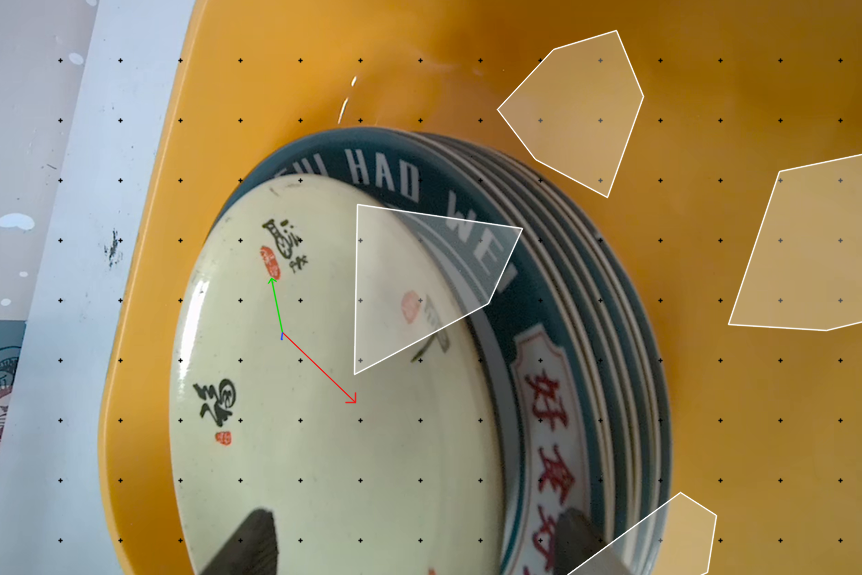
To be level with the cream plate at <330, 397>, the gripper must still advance 6 cm.
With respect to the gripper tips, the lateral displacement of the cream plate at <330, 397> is 3 cm left.
